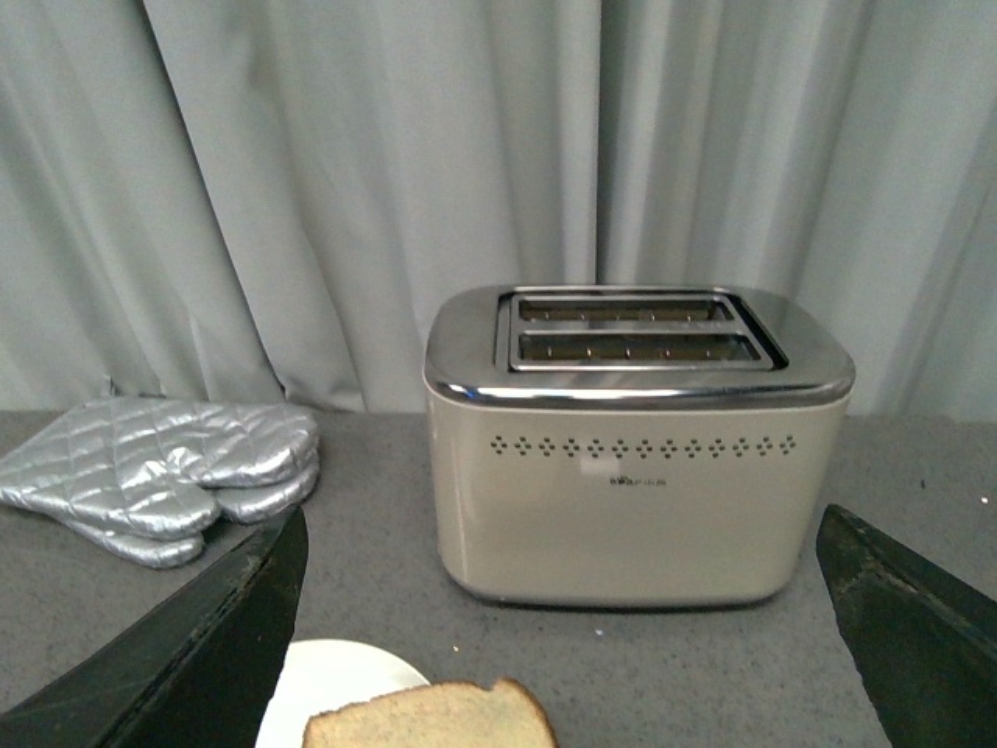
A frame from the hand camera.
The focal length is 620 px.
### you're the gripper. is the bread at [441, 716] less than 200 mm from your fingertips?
Nope

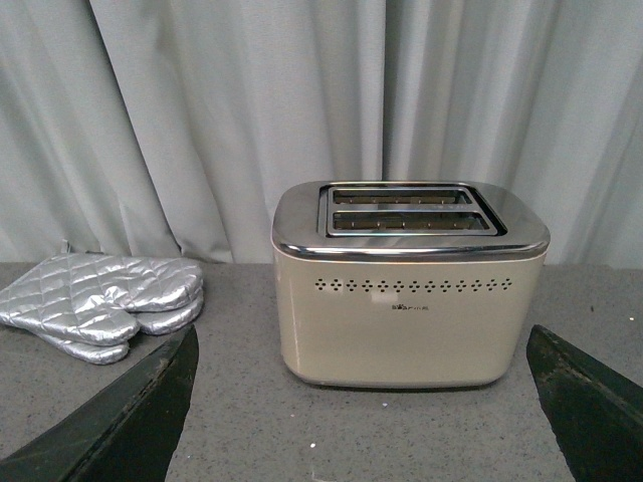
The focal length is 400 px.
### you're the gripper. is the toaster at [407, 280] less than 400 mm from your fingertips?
Yep

